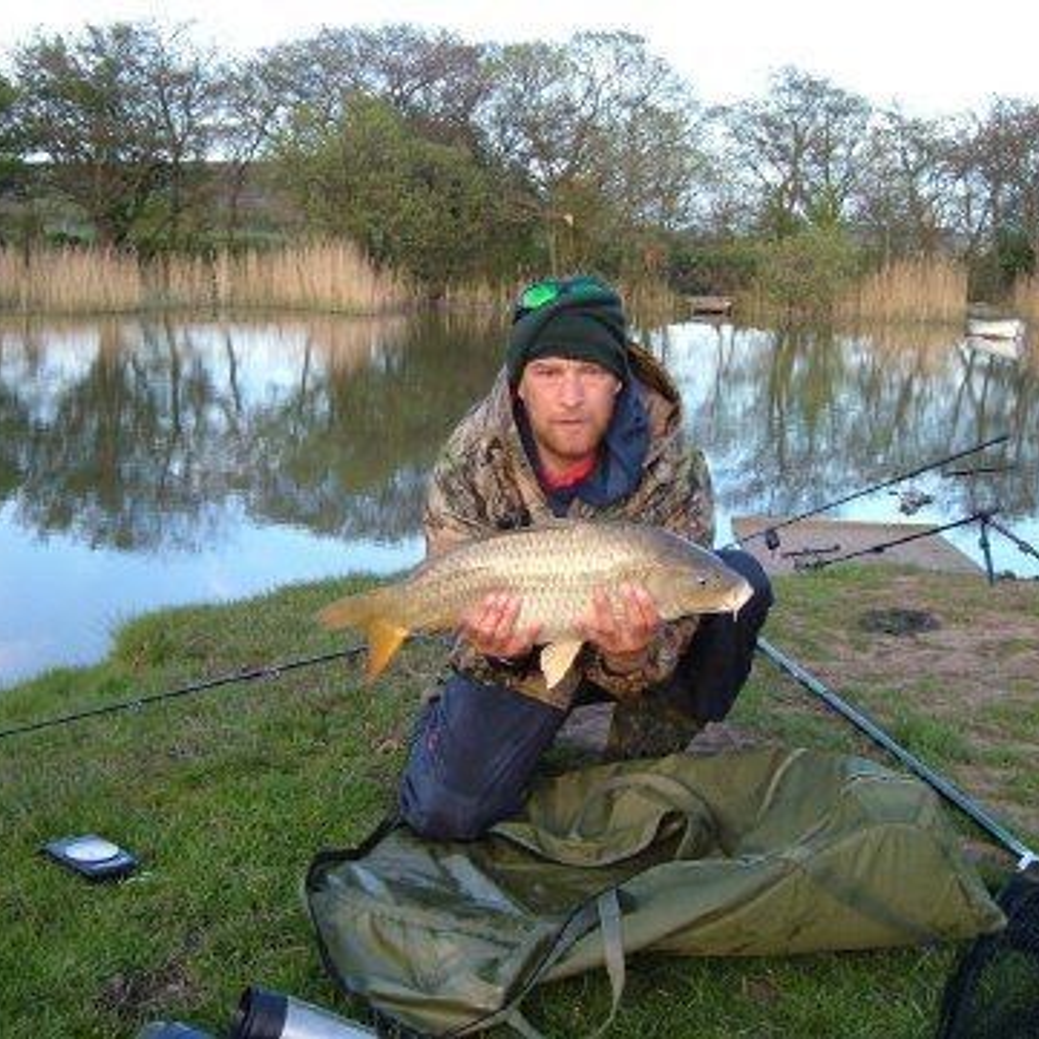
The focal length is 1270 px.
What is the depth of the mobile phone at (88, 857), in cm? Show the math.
Edge pixels: (40, 850), (136, 866)
Physical span across the line of sight: about 19.3 cm
Apparent span = sqrt((136 - 40)^2 + (866 - 850)^2) = 97 px
Depth = focal length * physical span / apparent span = 1270 * 19.3 / 97 = 252.7 cm
